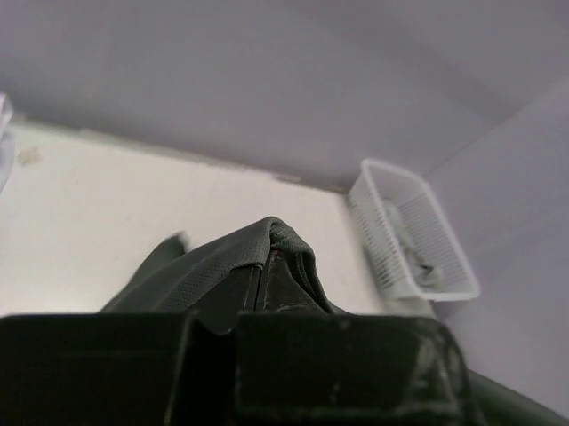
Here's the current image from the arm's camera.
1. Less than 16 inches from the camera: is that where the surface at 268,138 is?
no
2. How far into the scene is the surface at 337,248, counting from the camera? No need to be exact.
30 inches
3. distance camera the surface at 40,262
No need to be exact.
17 inches
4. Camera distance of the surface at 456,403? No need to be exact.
1 inch
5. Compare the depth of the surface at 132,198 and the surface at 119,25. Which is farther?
the surface at 132,198
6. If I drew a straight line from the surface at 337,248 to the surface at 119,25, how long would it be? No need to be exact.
22 inches
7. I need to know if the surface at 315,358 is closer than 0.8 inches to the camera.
no
